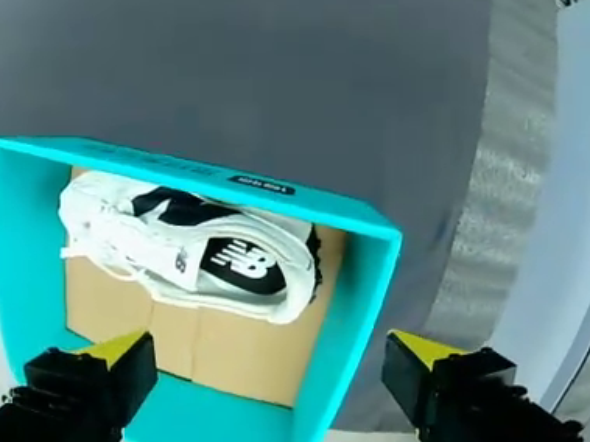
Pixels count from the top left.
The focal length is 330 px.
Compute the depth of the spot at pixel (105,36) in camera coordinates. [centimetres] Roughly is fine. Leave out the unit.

32

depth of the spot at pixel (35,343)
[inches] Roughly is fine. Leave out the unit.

12

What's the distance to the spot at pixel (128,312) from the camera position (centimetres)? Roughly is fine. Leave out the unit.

38

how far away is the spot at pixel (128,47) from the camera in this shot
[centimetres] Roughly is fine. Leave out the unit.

32

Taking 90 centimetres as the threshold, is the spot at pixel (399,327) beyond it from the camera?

No

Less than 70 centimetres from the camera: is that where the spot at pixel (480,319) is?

Yes

